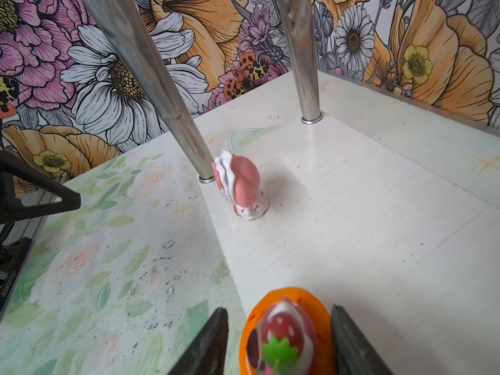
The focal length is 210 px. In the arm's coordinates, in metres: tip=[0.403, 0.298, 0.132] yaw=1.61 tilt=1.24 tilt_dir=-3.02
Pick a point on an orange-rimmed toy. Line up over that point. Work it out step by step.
Orange-rimmed toy: at (282, 337)
Spot straight below the gripper: (275, 318)
Gap right in the picture ≈ 0.005 m
Gap up in the picture ≈ -0.008 m
Picture right, in the arm's axes = (cos(yaw), sin(yaw)) = (cos(1.61), sin(1.61)) = (-0.039, 0.999)
Picture up, in the arm's axes = (-sin(yaw), cos(yaw)) = (-0.999, -0.039)
Move = gap right * picture right + gap up * picture up = 0.005 * (-0.039, 0.999) + (-0.008) * (-0.999, -0.039) = (0.008, 0.005) m
New position = tip + move = (0.403, 0.298) + (0.008, 0.005) = (0.411, 0.303) m
Length of the move = sqrt(0.008^2 + 0.005^2) = 0.009 m
Lined up before moving (within 0.02 m)? 0.009 < 0.02, so yes
